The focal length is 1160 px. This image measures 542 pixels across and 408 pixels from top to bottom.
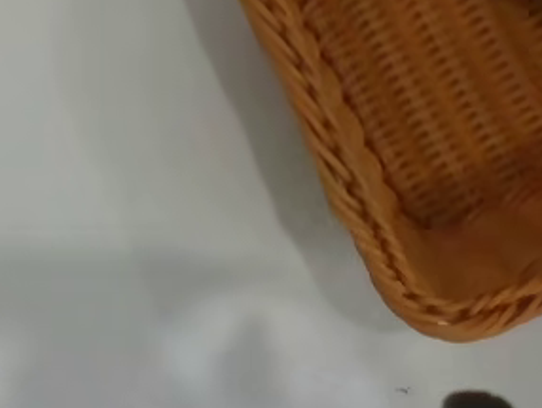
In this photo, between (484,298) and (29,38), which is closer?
(484,298)

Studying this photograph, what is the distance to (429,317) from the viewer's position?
0.421m

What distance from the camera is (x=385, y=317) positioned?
517 millimetres

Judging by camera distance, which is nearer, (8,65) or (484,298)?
(484,298)

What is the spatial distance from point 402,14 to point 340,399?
0.172 metres

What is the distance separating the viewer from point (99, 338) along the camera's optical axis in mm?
500

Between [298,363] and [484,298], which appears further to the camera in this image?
[298,363]

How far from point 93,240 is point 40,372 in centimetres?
6.1

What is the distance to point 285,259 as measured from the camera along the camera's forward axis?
51.2 centimetres

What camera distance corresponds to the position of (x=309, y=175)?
1.689 ft

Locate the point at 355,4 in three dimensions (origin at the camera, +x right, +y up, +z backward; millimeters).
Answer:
(37, 87, -506)

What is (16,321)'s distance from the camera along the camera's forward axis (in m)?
0.496

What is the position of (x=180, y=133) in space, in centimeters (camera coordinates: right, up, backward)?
(-3.9, 3.1, -50.9)

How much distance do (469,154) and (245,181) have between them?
9.9cm

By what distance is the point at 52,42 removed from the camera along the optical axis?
504 millimetres

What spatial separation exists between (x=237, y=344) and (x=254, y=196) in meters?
0.066

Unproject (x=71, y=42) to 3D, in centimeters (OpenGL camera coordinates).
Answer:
(-8.6, 7.0, -50.5)

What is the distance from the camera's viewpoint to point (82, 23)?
506 millimetres

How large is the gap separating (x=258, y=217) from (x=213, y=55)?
74 millimetres

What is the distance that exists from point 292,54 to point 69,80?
0.125 m

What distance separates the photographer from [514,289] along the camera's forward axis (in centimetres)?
42.0
